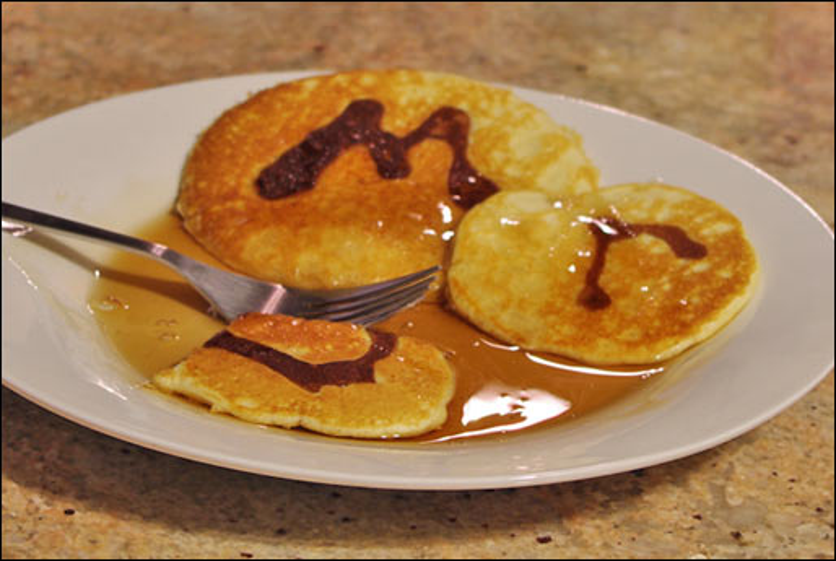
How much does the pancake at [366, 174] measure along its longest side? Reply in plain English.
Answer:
That's around 13.0 centimetres.
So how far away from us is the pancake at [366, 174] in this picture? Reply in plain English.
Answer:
It's about 54.4 centimetres away.
